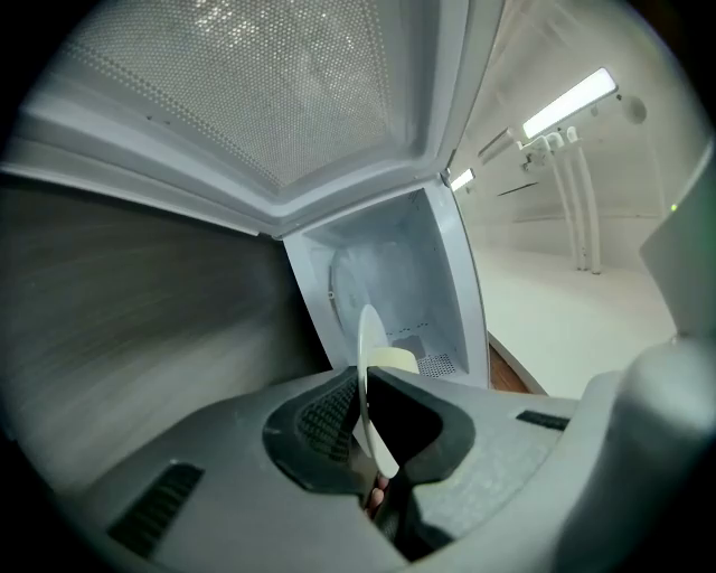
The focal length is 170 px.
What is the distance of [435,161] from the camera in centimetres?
14.6

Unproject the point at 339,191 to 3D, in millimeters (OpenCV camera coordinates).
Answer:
(-21, -97, 165)

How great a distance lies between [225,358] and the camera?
117mm

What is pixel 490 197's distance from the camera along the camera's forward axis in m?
2.37

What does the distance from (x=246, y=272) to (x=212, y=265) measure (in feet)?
0.14

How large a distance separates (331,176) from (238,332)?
0.18 metres

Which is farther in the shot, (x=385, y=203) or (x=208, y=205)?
(x=385, y=203)

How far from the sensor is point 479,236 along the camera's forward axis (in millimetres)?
3242

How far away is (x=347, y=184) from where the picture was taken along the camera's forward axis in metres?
0.16

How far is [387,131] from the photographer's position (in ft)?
0.34

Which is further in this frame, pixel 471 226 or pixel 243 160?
pixel 471 226

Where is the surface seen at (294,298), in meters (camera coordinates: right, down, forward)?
(-0.098, 0.021, 0.247)

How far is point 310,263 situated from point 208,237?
130 millimetres

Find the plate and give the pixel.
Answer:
[364,356]

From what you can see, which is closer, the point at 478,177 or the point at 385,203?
the point at 385,203

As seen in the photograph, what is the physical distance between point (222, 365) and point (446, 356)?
13.21 inches

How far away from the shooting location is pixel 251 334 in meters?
0.15

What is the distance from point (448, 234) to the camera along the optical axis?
19.5 centimetres
